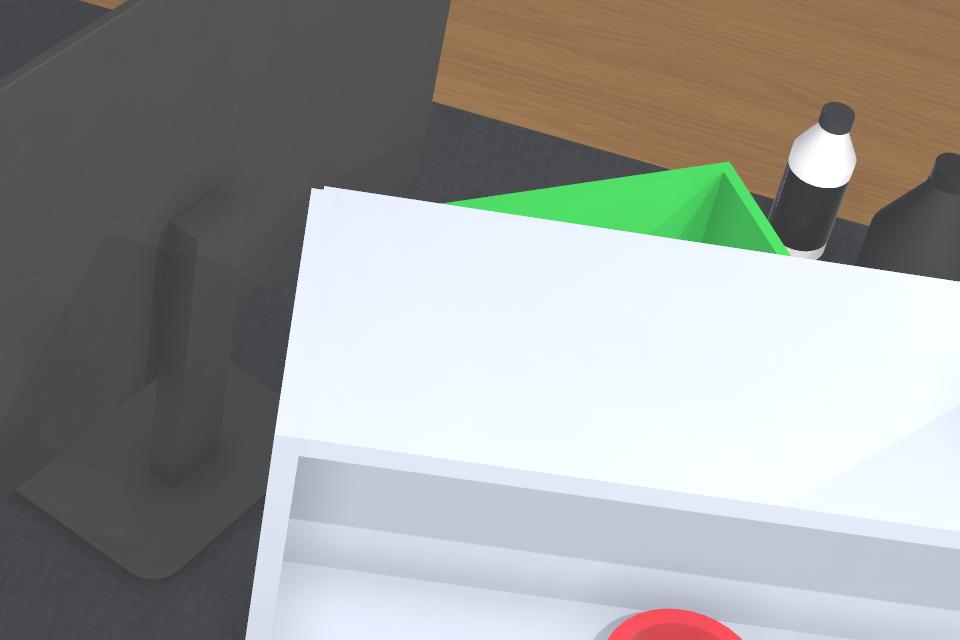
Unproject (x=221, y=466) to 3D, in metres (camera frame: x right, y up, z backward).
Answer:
(-0.205, -0.116, -1.802)

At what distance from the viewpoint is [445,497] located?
1.314 metres

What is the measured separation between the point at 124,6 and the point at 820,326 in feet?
1.689

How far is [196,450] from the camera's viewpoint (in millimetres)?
1776

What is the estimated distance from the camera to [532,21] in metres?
3.558

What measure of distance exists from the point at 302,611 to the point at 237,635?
0.377 m

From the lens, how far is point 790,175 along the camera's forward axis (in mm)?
2046

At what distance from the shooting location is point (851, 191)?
11.116ft

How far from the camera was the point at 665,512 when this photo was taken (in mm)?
1314

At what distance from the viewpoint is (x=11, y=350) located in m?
1.507

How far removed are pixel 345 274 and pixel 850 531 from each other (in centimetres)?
27.3

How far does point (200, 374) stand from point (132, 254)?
0.160 metres

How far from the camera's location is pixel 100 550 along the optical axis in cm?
172.6

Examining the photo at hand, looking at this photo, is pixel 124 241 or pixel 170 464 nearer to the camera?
pixel 124 241

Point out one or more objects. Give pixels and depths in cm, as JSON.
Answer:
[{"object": "bottle", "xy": [814, 183], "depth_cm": 203.1}]

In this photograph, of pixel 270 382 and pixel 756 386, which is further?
pixel 270 382

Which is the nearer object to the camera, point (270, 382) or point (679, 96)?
point (270, 382)

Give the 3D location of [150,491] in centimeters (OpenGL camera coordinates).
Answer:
(-25.7, -13.4, -177.2)
